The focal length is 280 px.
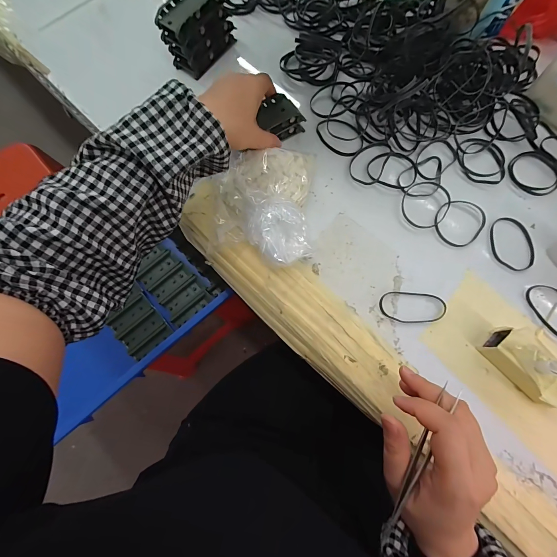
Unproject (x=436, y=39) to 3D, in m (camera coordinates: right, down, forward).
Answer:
(0.223, -0.338, 0.398)

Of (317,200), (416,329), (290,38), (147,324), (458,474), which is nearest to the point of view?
(458,474)

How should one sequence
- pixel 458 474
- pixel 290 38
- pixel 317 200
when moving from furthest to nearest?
pixel 290 38 > pixel 317 200 > pixel 458 474

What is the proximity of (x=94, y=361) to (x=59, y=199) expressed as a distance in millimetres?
462

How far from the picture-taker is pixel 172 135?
25.0 centimetres

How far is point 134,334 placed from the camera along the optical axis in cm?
58.6

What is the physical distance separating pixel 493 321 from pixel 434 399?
16.3 cm

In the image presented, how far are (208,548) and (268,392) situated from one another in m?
0.204

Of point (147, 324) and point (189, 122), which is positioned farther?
point (147, 324)

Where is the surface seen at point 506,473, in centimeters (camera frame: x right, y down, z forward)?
(22.7, 19.4, 27.3)

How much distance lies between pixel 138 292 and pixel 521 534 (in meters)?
0.680

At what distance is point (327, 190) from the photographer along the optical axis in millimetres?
364

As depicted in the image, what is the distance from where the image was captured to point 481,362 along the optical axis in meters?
0.300

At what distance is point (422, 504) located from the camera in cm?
19.7

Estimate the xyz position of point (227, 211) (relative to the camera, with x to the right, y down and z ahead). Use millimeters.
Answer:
(-62, -81, 343)

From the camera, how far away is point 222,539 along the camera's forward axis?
0.353 metres

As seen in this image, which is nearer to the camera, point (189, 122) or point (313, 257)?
point (189, 122)

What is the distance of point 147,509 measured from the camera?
331 mm

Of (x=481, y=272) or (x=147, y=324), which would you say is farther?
(x=147, y=324)

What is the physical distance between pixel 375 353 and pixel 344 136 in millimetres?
285

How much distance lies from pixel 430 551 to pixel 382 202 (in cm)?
34.0

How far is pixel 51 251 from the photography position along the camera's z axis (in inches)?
9.16

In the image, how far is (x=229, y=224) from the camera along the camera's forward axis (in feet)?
1.118
